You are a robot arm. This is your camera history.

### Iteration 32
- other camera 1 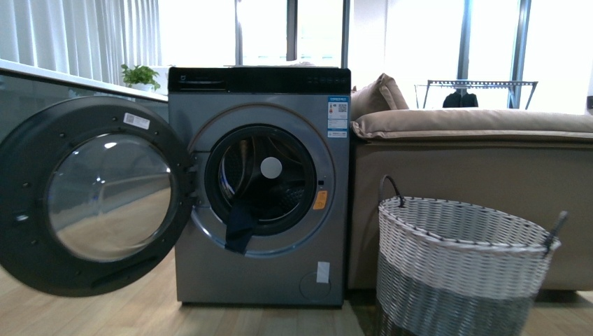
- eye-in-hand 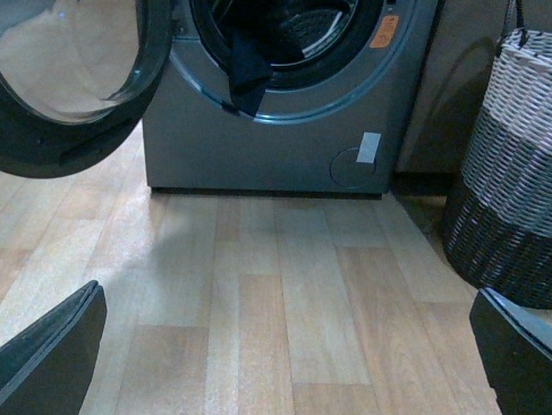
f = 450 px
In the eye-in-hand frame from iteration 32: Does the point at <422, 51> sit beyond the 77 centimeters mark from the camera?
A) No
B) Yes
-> B)

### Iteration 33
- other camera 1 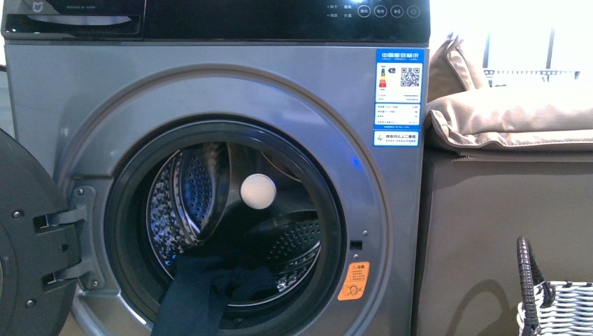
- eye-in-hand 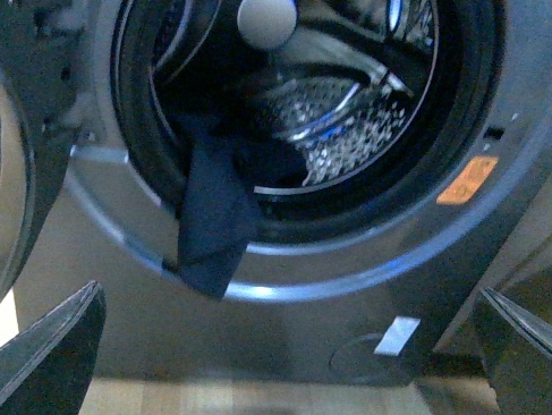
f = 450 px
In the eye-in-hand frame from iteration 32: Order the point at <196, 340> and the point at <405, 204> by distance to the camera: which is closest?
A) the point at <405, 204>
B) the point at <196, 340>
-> B)
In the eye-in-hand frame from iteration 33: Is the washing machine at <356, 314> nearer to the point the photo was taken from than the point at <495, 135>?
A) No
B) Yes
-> A)
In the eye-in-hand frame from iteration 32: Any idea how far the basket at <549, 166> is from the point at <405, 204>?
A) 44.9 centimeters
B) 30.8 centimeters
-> A)
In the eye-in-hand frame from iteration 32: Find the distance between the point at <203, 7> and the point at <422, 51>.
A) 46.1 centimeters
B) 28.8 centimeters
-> A)
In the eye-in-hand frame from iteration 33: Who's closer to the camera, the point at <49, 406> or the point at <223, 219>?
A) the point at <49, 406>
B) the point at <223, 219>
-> A)
